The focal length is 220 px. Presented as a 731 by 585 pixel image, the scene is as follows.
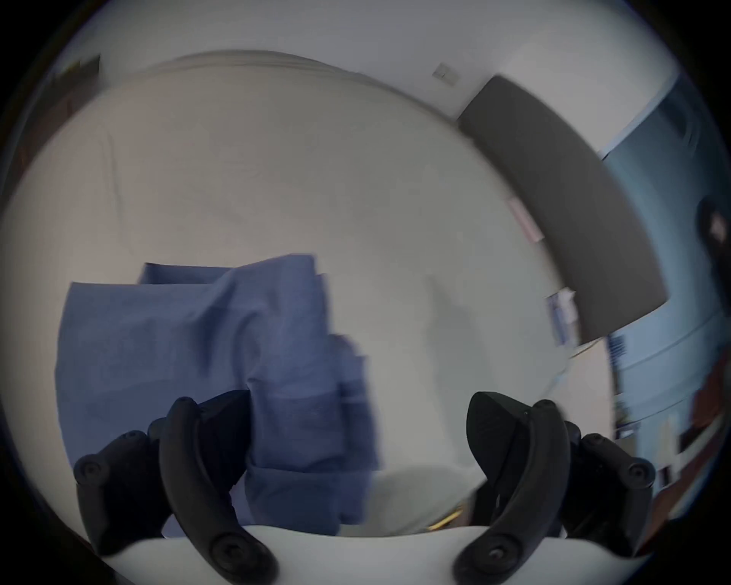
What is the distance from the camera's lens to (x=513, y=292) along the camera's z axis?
39.0 cm

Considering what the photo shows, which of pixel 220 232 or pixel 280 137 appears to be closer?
pixel 220 232

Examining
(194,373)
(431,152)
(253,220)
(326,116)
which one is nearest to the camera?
(194,373)

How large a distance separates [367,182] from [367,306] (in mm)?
192

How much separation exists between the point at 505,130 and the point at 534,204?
464mm

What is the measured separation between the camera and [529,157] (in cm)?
71.8

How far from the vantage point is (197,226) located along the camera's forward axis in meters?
0.152

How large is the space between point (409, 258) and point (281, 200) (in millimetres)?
163

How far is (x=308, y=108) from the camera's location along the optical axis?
32.4cm

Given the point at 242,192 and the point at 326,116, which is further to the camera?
the point at 326,116

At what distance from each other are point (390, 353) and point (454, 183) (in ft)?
1.540

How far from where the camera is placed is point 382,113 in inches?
19.17

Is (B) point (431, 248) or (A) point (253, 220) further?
(B) point (431, 248)

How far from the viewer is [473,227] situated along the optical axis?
0.403 meters

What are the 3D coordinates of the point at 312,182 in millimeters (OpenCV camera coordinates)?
(-65, -135, 237)

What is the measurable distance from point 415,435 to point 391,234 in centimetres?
22.6

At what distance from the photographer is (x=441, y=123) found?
84.0cm

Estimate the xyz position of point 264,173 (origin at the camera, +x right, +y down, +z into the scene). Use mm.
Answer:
(-119, -141, 210)

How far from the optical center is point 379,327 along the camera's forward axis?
20.3 centimetres

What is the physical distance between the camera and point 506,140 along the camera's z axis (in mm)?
802

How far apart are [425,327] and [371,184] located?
0.694 feet

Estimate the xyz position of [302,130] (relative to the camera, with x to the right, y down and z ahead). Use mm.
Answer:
(-104, -267, 279)

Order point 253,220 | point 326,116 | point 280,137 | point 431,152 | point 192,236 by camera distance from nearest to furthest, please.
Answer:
1. point 192,236
2. point 253,220
3. point 280,137
4. point 326,116
5. point 431,152
